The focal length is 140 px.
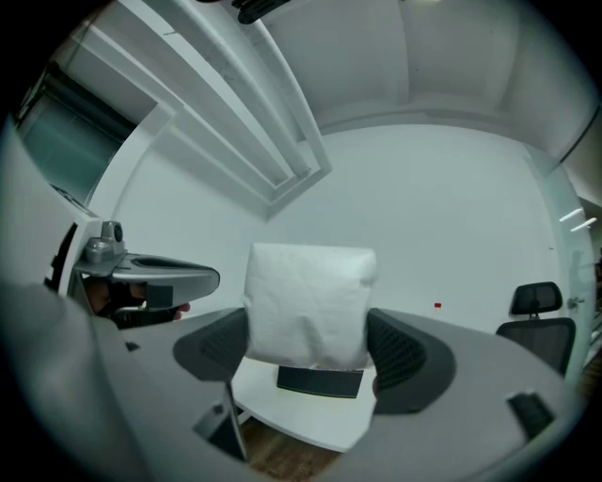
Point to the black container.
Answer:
[320, 380]

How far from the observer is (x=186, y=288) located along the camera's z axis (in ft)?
0.325

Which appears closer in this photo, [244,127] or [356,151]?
[244,127]

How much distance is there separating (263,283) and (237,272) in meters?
0.982

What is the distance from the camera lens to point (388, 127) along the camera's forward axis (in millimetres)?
1013

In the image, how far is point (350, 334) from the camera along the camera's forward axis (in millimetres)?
69

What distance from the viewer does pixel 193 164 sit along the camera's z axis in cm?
67.0

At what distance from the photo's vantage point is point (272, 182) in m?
1.313

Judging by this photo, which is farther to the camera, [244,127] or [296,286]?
[244,127]

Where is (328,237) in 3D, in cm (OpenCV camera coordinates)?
(17.0, -1.5, 92.8)

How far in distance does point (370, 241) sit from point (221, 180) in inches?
41.19

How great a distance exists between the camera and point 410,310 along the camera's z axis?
0.594 m

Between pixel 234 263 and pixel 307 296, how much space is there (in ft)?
3.220

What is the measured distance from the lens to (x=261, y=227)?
1.171m

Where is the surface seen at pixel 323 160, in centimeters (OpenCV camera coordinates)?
(15.5, -61.6, 101.2)

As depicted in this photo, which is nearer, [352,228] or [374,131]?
[352,228]

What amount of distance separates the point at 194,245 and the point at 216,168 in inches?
20.70

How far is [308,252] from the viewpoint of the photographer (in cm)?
8.9

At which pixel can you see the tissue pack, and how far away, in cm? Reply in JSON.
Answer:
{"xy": [308, 304], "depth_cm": 7.5}
